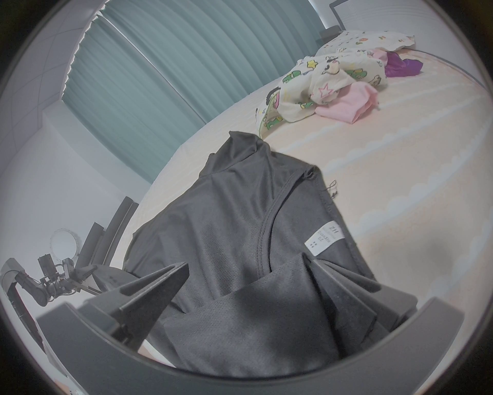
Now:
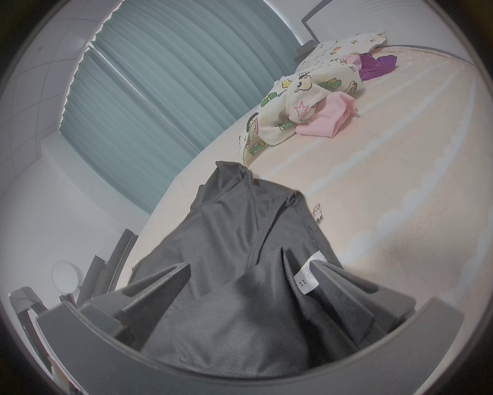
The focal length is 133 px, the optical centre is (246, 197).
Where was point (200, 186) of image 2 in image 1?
[211, 154]
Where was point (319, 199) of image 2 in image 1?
[336, 176]
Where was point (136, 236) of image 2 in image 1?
[136, 204]
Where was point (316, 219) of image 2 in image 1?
[331, 194]
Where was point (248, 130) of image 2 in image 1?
[268, 104]
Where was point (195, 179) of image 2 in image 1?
[203, 148]
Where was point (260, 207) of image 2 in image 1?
[277, 177]
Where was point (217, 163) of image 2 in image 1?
[231, 133]
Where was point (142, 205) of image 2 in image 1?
[143, 173]
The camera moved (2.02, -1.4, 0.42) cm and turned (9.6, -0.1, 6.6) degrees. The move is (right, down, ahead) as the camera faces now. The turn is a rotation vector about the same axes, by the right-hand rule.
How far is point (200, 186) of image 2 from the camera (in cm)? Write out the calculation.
In image 1: (211, 154)
Lens distortion: small
With the camera's turn undone = (211, 154) rotated by (-9.6, 0.1, -6.6) degrees = (209, 182)
Shift in x = 209 - 200 = 9 px, too small to triangulate
Estimated depth ≈ 33.3 cm
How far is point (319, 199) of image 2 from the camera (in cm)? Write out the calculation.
In image 1: (336, 176)
Lens distortion: too large to triangulate
Estimated depth ≈ 12.7 cm
